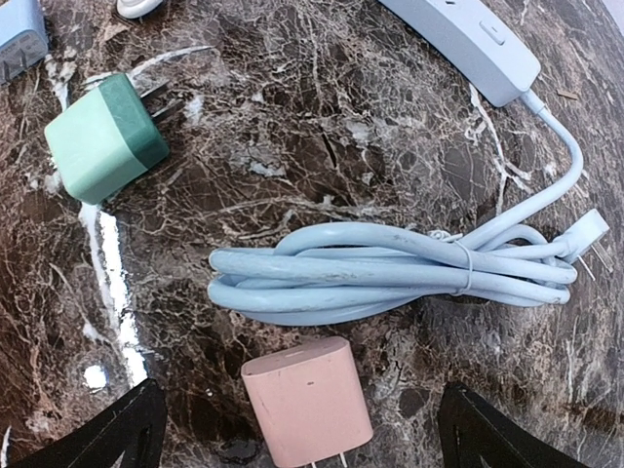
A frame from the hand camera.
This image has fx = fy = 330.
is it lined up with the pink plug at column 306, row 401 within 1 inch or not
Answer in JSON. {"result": true}
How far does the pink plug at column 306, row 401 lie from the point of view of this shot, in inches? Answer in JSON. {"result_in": 4}
